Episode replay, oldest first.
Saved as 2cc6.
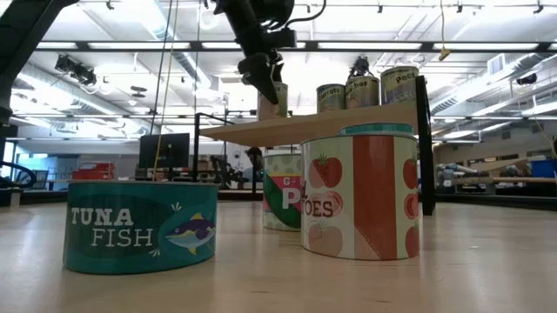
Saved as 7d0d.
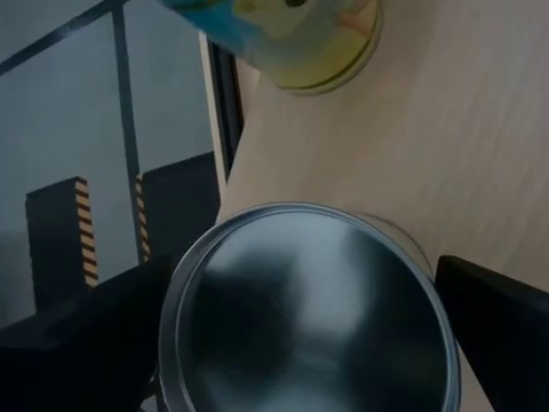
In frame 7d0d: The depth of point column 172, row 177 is 1.47 meters.
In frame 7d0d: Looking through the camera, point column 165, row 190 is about 1.49 meters away.
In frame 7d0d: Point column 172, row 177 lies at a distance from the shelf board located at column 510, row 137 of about 1.42 meters.
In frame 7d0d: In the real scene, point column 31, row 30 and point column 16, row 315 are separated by 1.55 meters, point to point.
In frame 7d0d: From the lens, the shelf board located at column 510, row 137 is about 0.14 meters away.
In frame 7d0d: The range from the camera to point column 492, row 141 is 0.14 meters.
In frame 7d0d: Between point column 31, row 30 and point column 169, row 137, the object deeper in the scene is point column 31, row 30.
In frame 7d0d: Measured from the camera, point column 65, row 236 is 1.85 meters away.
